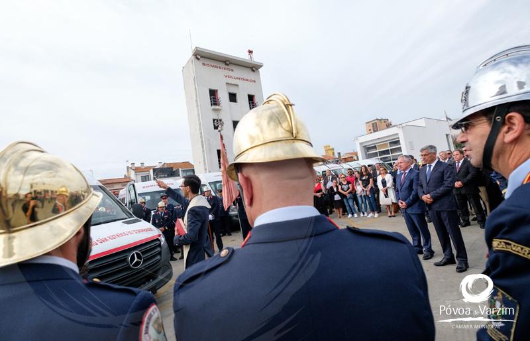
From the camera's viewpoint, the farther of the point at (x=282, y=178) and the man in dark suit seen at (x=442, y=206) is the man in dark suit seen at (x=442, y=206).
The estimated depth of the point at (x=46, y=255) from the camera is 147 centimetres.
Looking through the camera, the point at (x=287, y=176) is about 153 centimetres away.
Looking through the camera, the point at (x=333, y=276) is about 134 centimetres away.
